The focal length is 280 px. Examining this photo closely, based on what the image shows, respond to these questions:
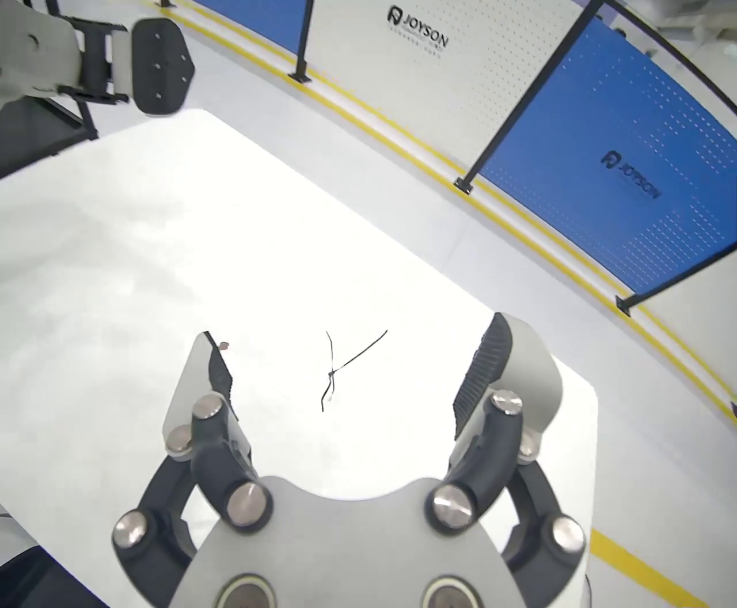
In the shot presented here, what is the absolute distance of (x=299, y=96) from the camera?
173.8cm

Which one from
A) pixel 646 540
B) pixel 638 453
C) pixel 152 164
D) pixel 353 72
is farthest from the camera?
pixel 353 72

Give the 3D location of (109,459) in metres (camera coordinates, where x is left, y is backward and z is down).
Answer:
(0.233, -0.257, 0.144)

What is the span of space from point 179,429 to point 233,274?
13.23 inches

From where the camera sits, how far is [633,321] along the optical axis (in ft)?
6.215

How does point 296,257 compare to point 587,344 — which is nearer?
point 296,257

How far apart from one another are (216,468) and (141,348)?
32.2cm

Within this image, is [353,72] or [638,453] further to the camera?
[353,72]

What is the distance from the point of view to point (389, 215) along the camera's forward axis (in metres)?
1.496

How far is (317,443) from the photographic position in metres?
0.321

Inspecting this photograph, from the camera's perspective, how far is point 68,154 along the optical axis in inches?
15.63

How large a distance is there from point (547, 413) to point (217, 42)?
271.6 cm

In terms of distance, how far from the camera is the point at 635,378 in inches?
64.65

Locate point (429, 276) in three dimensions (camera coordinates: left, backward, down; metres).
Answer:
(-0.133, -0.511, -0.053)

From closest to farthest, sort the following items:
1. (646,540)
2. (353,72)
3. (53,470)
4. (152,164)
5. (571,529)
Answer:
1. (571,529)
2. (53,470)
3. (152,164)
4. (646,540)
5. (353,72)

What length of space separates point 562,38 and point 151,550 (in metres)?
1.943

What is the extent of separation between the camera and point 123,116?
1.164 metres

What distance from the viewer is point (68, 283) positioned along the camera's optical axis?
1.040 ft

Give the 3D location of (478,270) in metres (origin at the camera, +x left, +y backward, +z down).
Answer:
(-0.685, -1.550, -0.197)

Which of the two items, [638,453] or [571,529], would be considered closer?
[571,529]

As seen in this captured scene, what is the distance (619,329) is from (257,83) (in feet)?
9.464

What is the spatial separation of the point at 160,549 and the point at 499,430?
0.087 metres

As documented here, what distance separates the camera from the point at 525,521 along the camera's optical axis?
7.6 cm
